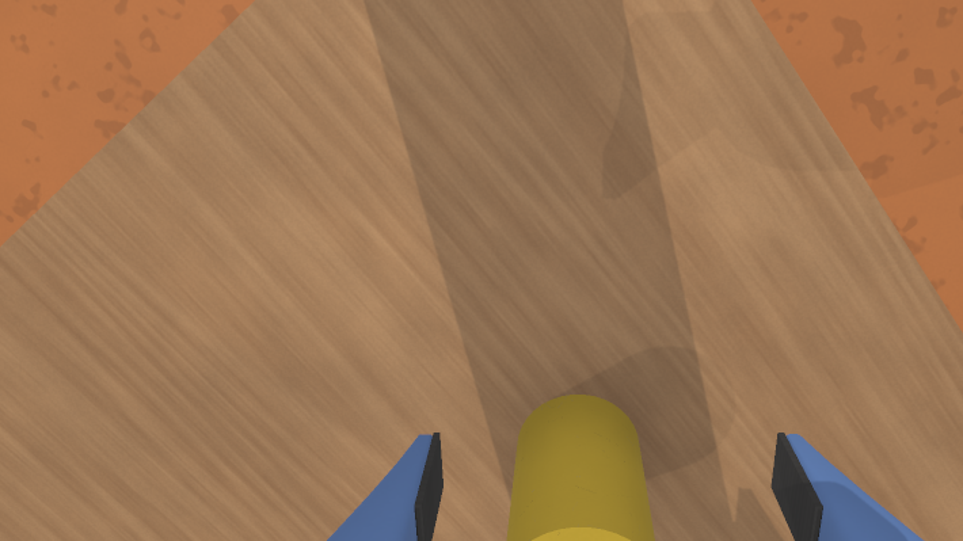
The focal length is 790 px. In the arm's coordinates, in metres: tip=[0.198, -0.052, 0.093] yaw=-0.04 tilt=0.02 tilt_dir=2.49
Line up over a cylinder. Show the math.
Cylinder: at (581, 530)
Where the gripper would land: (591, 282)
Gap right in the image ~ -0.003 m
Gap up in the image ~ -0.039 m
Image right, in the arm's axes = (cos(yaw), sin(yaw)) = (cos(-0.04), sin(-0.04)) = (0.999, -0.040)
Image up, in the arm's axes = (-sin(yaw), cos(yaw)) = (0.040, 0.999)
Move = gap right * image right + gap up * image up = -0.003 * (0.999, -0.040) + (-0.039) * (0.040, 0.999) = (-0.005, -0.039) m
New position = tip + move = (0.198, -0.052) + (-0.005, -0.039) = (0.193, -0.091) m
Distance to move = sqrt((-0.005)**2 + (-0.039)**2) = 0.039 m
Lined up before moving (within 0.02 m)? 0.039 >= 0.02, so no
